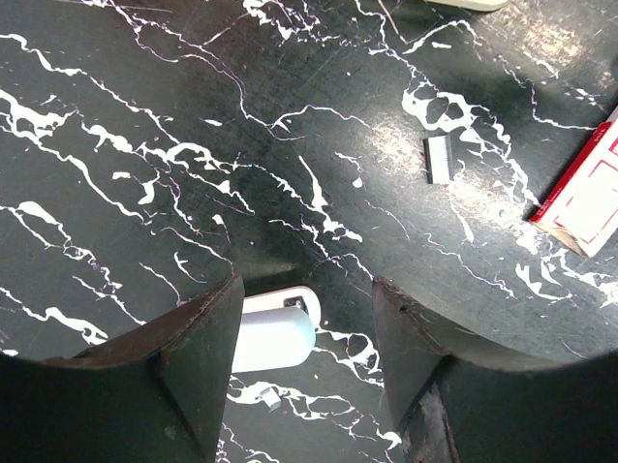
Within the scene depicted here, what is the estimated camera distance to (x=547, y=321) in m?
0.237

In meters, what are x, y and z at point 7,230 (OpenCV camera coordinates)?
(-0.202, -0.001, 0.251)

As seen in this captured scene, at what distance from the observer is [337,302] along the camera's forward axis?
0.244 m

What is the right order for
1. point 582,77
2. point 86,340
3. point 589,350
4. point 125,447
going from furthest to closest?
point 86,340 → point 589,350 → point 582,77 → point 125,447

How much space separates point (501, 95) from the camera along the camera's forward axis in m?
0.218

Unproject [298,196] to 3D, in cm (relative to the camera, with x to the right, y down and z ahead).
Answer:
(-0.6, -2.2, 23.5)

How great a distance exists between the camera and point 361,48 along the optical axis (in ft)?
0.718

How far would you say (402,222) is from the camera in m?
0.233

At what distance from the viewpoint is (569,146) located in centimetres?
22.0

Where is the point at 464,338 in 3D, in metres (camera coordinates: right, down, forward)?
(0.035, 0.024, 0.085)

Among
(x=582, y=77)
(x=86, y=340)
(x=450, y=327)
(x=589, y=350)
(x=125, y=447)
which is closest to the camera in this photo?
(x=125, y=447)

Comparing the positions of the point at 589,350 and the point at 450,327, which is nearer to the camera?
the point at 450,327

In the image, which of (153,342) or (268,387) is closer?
(153,342)

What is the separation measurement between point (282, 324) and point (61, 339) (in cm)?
17.6

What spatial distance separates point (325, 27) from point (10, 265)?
259mm

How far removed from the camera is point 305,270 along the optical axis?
0.794 feet

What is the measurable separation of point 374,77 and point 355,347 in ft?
0.556

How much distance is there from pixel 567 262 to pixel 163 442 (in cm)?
24.7

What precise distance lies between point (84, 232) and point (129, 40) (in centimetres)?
12.5

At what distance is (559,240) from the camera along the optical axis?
22.9 centimetres

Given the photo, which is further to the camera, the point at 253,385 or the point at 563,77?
the point at 253,385

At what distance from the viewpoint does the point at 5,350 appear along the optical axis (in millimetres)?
265

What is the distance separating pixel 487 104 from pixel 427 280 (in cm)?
11.1
